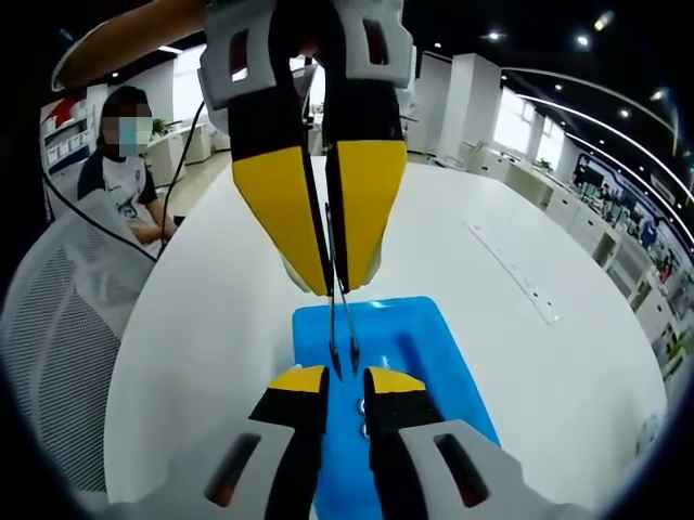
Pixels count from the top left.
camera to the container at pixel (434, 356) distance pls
approximately 17.6 centimeters
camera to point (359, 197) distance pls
approximately 6.4 centimeters
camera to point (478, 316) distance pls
approximately 24.9 centimeters
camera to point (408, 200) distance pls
approximately 49.2 centimeters
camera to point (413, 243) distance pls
approximately 35.8 centimeters
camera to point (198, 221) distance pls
approximately 35.6 centimeters
